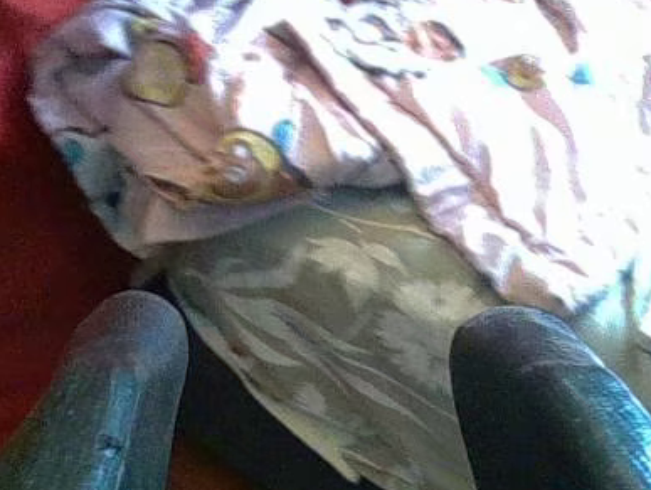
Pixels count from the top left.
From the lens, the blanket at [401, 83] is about 0.644 m away.
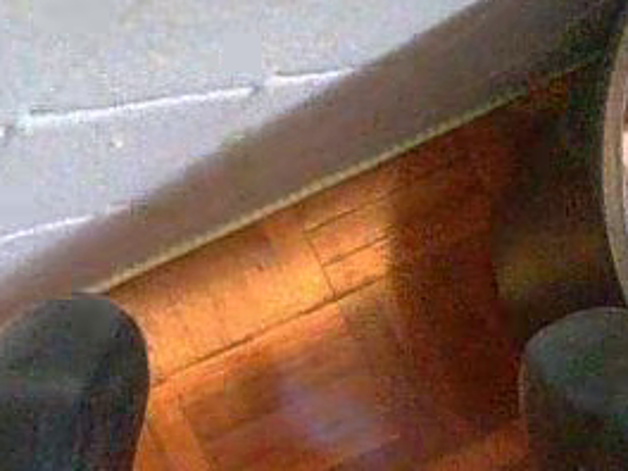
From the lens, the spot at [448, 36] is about 0.405 m away.
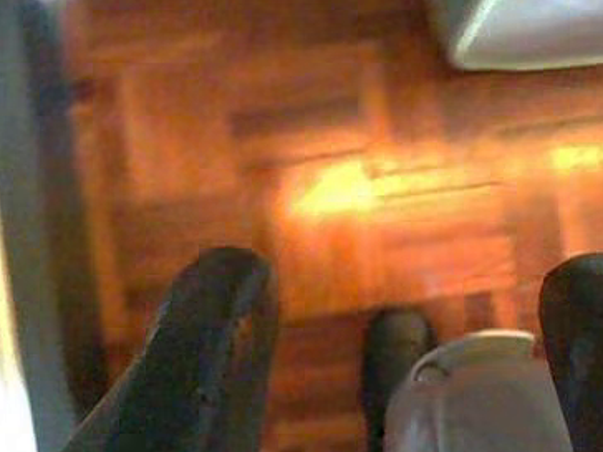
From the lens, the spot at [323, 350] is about 0.648 m away.
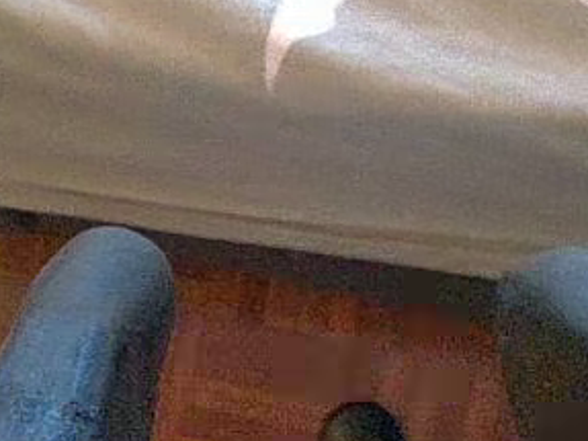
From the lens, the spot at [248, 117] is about 0.300 m away.
